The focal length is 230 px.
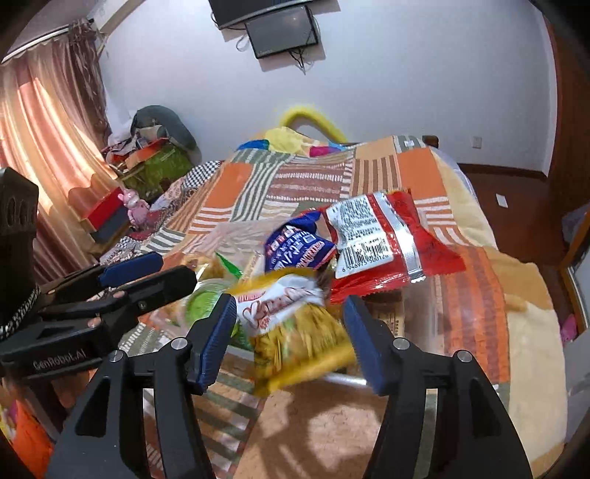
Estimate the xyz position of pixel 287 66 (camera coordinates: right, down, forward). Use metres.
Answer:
(-0.008, -1.107, 1.097)

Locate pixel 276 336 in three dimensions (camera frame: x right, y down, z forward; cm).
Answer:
(-0.7, 5.5, 12.8)

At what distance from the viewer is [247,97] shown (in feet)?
4.253

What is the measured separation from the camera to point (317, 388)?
0.168m

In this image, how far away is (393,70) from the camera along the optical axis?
0.960 meters

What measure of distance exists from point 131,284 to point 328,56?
149.3 cm

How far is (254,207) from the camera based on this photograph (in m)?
0.558

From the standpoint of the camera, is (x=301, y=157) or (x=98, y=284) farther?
(x=301, y=157)

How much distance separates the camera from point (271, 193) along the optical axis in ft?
1.811

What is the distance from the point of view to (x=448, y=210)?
0.351m

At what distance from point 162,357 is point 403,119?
5.257ft

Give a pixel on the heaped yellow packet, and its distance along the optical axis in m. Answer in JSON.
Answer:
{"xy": [295, 332], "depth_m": 0.127}

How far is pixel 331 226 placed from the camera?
0.602ft

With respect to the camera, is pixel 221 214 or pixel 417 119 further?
pixel 417 119

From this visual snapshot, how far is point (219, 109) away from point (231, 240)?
55.72 inches

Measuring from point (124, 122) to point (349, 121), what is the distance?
76.42 inches

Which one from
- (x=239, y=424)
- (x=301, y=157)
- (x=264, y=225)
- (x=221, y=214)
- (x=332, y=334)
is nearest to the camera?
(x=332, y=334)

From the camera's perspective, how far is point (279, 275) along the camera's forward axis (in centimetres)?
16.4
